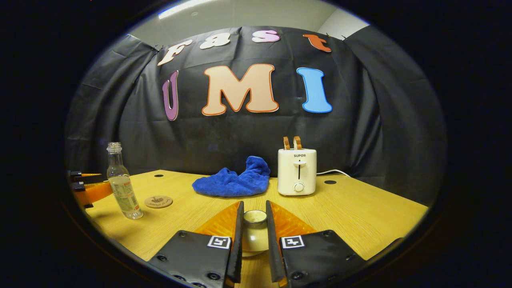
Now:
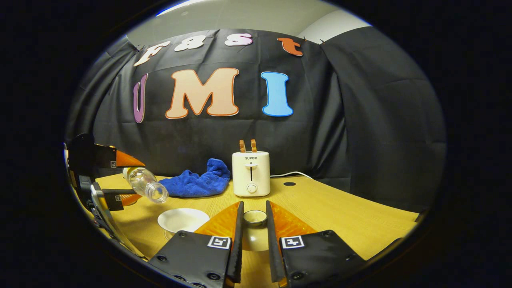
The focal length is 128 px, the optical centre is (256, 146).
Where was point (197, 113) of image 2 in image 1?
[235, 109]
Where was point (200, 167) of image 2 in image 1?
[239, 165]
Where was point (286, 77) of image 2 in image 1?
[321, 73]
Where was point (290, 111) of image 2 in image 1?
[329, 107]
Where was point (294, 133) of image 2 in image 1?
[334, 130]
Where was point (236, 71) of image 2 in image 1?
[271, 67]
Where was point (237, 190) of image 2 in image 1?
[283, 189]
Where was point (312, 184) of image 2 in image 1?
[351, 182]
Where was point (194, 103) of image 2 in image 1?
[232, 99]
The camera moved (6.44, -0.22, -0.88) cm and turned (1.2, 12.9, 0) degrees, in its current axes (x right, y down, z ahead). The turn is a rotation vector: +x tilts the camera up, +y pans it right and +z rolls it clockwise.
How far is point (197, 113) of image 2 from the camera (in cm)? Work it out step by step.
Same point in image 1: (235, 109)
Lens distortion: too large to triangulate
Depth ≈ 57.5 cm
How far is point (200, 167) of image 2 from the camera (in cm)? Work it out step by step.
Same point in image 1: (239, 165)
Lens distortion: small
Without the rotation = (239, 165) rotated by (-1.2, -12.9, 0) degrees = (208, 169)
Disparity in x = 208 − 200 = 8 px, too small to triangulate
Depth ≈ 63.7 cm
